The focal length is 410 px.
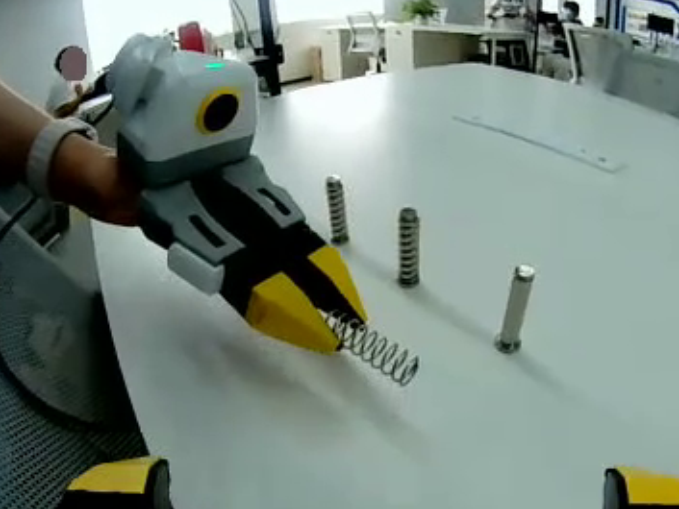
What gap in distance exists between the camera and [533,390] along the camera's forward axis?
0.206 meters

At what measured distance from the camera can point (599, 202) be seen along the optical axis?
0.381 m

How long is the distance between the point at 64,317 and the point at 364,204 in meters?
0.302

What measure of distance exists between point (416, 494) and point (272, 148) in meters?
0.514

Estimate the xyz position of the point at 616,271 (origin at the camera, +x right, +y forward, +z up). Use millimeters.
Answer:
(229, 282, -12)

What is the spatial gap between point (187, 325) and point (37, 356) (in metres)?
0.119

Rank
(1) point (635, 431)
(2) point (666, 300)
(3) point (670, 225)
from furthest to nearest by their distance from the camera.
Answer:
(3) point (670, 225) → (2) point (666, 300) → (1) point (635, 431)

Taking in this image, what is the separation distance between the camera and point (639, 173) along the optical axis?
443 millimetres

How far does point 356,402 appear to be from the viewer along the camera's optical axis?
0.217 m

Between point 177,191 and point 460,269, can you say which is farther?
point 460,269

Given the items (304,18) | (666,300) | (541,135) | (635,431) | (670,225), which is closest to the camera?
(635,431)

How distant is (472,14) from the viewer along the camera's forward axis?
5.179 m

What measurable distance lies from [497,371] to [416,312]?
0.234 ft

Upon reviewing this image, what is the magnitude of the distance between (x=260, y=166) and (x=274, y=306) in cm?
10.3

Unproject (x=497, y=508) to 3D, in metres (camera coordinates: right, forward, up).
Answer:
(0.072, 0.153, -0.118)

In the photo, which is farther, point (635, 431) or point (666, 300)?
point (666, 300)

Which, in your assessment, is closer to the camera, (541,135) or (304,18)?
(541,135)

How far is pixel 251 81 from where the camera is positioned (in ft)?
0.663

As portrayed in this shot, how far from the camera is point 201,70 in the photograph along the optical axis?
7.15 inches

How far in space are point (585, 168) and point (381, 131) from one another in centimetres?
30.6

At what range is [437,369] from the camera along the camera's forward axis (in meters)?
0.229

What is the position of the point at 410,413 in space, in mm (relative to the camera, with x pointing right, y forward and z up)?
(38, 207, -86)

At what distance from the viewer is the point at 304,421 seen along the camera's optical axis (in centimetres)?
20.9
